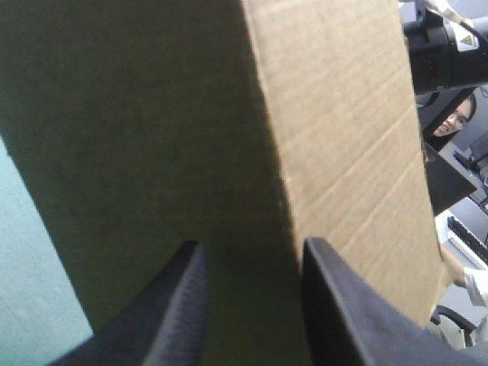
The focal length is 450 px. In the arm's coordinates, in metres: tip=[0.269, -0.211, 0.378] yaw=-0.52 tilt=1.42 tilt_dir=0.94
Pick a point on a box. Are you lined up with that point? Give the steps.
Box: pixel (220, 103)
Spot straight below the gripper: (257, 271)
Gap right in the picture: about -0.032 m
Gap up in the picture: about 0.015 m
Picture right, in the arm's axes = (cos(yaw), sin(yaw)) = (cos(-0.52), sin(-0.52)) = (0.868, -0.497)
Picture up, in the arm's axes = (-sin(yaw), cos(yaw)) = (0.497, 0.868)
Move = gap right * picture right + gap up * picture up = -0.032 * (0.868, -0.497) + 0.015 * (0.497, 0.868) = (-0.020, 0.029) m
Target = tip + move = (0.269, -0.211) + (-0.020, 0.029) = (0.249, -0.182) m
Distance to move = sqrt((-0.020)^2 + 0.029^2) = 0.035 m
Lined up (within 0.02 m)? 0.035 >= 0.02, so no
